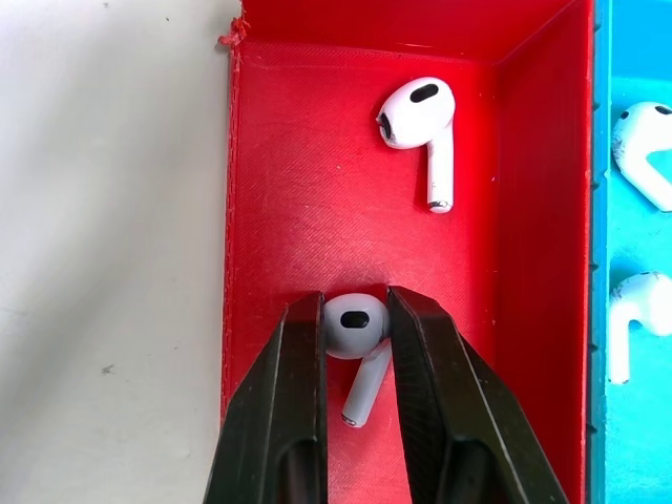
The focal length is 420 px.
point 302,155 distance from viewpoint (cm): 11.1
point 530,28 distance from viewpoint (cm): 10.1
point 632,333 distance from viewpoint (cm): 12.3
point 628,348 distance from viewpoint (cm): 12.1
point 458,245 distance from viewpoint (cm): 11.8
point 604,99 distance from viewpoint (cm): 9.1
